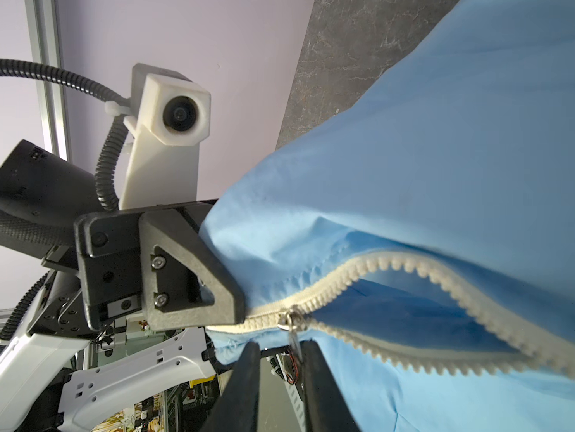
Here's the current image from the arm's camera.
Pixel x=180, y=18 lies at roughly 41.8 cm from the camera.
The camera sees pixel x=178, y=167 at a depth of 16.7 cm.
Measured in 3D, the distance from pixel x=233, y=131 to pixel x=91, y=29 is 27.2 cm.
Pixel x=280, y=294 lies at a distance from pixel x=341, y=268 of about 3.4 cm.
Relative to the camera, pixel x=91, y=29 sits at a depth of 38.1 cm.
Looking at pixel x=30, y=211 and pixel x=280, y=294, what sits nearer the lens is pixel x=280, y=294.
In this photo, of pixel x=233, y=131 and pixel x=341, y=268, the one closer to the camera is pixel x=341, y=268.
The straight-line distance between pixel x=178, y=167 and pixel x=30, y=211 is 10.6 cm.
